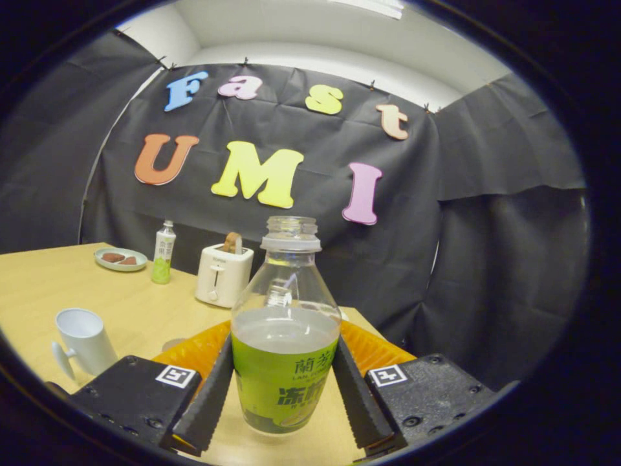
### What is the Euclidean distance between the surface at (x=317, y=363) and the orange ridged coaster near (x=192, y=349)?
0.069 m.

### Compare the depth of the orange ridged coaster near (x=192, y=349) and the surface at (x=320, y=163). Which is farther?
The surface at (x=320, y=163).

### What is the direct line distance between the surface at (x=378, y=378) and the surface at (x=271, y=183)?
0.823 m.

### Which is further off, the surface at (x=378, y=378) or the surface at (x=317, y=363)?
The surface at (x=317, y=363).

